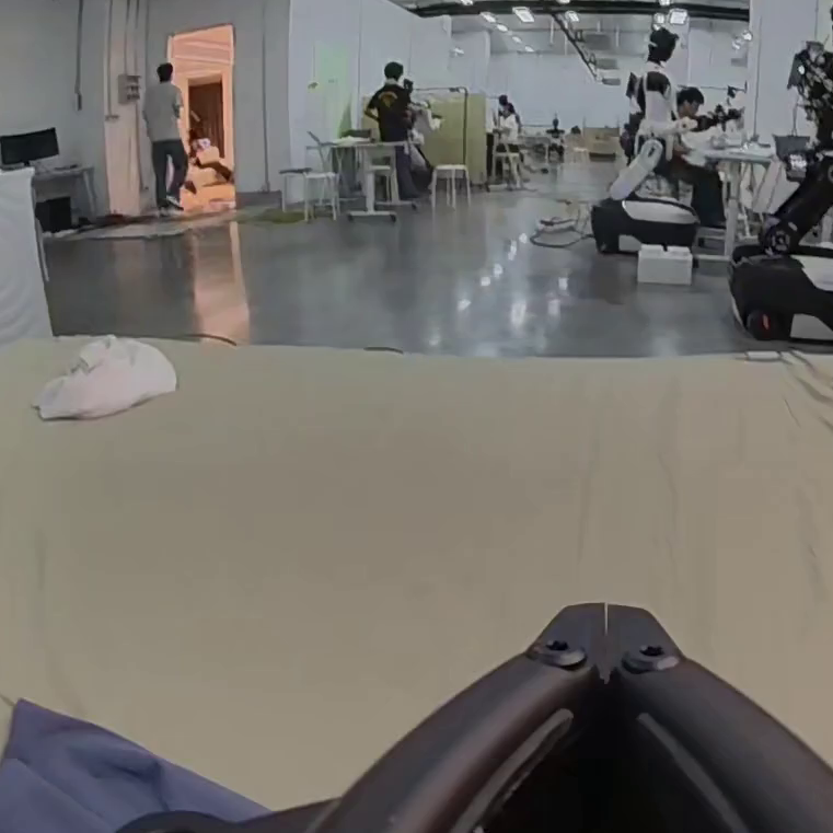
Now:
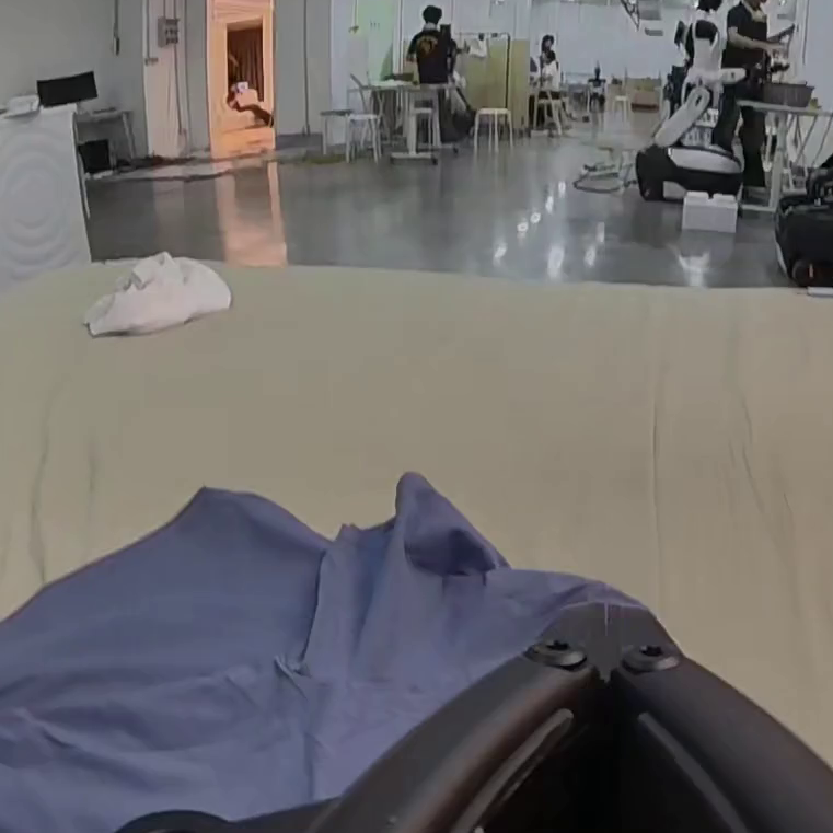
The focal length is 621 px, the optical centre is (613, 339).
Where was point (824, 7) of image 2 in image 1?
[775, 52]
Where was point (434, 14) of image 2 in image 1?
[395, 70]
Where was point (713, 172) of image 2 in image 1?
[667, 224]
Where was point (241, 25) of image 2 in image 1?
[201, 81]
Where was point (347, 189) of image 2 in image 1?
[307, 248]
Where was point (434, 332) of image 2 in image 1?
[372, 415]
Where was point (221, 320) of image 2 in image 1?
[168, 402]
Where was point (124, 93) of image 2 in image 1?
[85, 150]
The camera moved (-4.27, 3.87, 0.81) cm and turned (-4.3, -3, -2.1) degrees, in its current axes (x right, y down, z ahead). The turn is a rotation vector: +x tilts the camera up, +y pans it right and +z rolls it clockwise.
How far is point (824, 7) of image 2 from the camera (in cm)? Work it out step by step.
Match in image 1: (775, 52)
Lens distortion: too large to triangulate
Estimated depth ≈ 496.8 cm
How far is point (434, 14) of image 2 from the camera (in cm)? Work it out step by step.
Match in image 1: (395, 70)
Lens distortion: too large to triangulate
Estimated depth ≈ 591.2 cm
